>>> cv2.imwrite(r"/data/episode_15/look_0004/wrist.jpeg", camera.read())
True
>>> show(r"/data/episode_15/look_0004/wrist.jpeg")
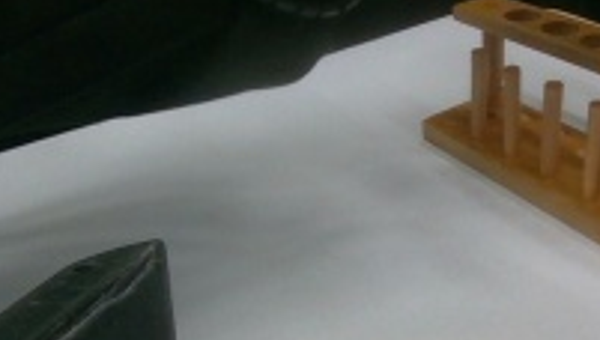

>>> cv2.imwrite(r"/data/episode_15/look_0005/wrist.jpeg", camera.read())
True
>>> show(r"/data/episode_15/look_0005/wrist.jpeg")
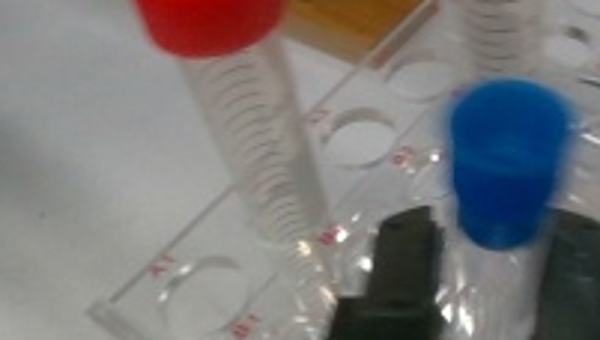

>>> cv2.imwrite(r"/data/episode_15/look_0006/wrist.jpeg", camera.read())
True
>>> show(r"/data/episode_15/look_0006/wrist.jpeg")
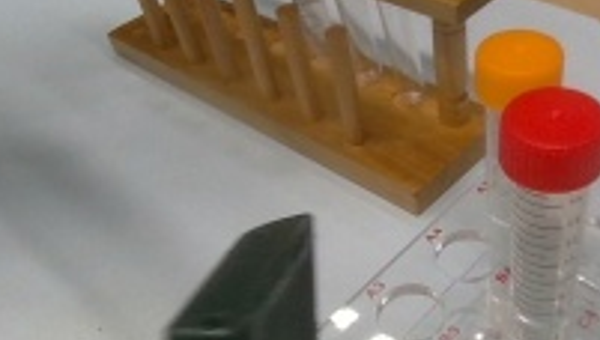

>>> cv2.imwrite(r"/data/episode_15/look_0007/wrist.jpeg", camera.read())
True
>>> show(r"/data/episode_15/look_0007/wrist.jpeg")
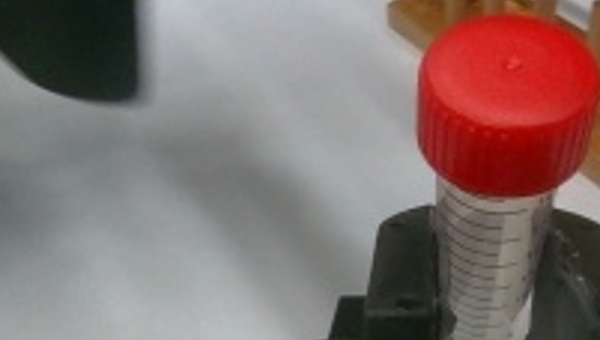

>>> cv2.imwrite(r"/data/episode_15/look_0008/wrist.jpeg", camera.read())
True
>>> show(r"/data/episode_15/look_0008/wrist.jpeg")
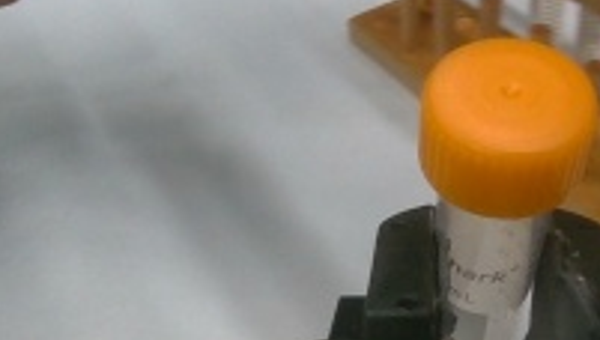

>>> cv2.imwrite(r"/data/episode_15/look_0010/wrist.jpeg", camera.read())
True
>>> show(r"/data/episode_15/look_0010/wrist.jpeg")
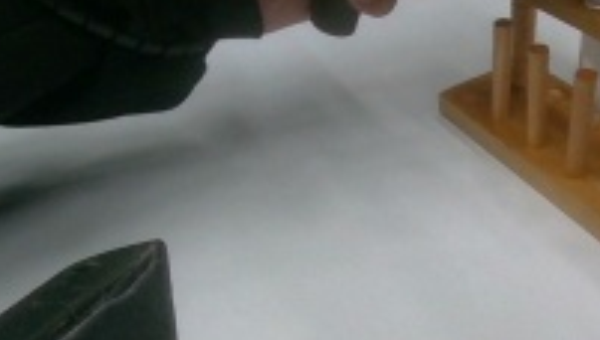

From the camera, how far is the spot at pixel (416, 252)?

30.8 centimetres

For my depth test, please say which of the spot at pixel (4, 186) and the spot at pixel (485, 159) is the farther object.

The spot at pixel (4, 186)

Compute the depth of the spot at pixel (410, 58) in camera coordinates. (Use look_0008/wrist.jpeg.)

34.5 centimetres

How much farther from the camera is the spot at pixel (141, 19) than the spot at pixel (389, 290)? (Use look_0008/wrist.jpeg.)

34.9 centimetres

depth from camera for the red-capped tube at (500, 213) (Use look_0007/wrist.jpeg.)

7.0 centimetres

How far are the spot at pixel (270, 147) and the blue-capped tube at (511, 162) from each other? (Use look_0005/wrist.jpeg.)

5.8 centimetres

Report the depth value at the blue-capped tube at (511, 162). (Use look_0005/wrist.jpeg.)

6.1 centimetres

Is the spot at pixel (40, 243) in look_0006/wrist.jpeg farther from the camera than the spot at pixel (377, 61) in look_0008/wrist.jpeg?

No

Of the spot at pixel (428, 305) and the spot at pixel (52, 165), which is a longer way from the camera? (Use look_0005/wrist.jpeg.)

The spot at pixel (52, 165)

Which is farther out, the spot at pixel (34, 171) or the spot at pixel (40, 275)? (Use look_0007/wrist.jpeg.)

The spot at pixel (34, 171)

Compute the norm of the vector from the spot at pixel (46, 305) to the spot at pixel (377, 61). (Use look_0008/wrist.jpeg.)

20.6 centimetres

